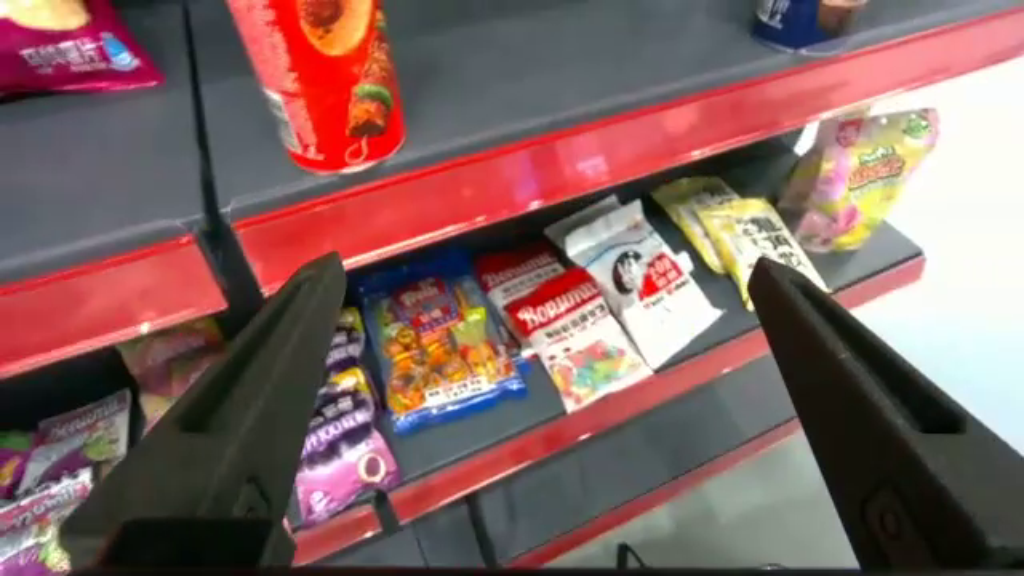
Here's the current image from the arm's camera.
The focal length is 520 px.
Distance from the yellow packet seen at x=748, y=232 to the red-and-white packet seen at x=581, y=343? 0.343 m
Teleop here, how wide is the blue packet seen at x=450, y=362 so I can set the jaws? 0.154 m
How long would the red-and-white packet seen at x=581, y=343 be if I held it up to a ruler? 0.168 m
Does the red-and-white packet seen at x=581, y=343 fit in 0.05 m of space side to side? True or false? false
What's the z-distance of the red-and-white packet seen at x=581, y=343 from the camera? 0.659 m
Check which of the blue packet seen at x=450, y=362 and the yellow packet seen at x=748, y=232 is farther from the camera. the yellow packet
